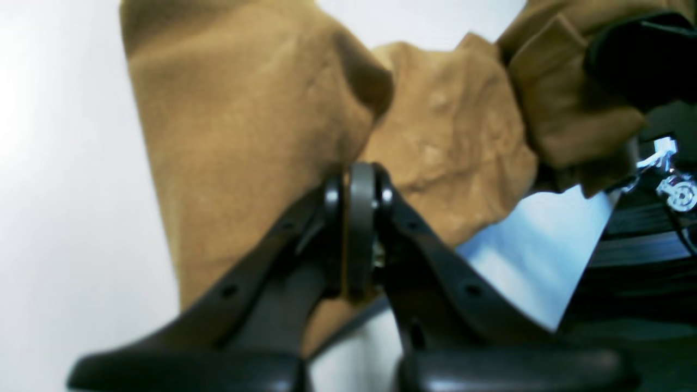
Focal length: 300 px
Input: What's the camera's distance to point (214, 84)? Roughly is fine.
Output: Roughly 11 cm.
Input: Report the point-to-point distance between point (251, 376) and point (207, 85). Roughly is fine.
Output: About 11 cm apart.
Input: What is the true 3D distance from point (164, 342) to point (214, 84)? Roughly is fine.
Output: Straight line: 9 cm.
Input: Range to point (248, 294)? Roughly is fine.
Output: It's 6 cm away.
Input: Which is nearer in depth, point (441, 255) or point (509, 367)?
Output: Point (509, 367).
